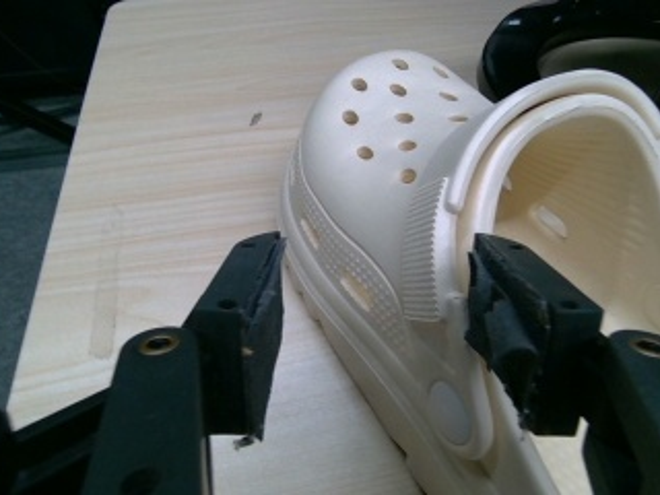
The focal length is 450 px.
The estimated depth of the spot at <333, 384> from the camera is 17.6 cm.
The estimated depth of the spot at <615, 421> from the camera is 6.4 cm.
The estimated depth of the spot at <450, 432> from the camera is 10.4 cm.
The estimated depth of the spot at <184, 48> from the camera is 35.4 cm.
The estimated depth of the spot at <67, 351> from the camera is 18.6 cm.
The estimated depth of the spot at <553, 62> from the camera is 33.8 cm.
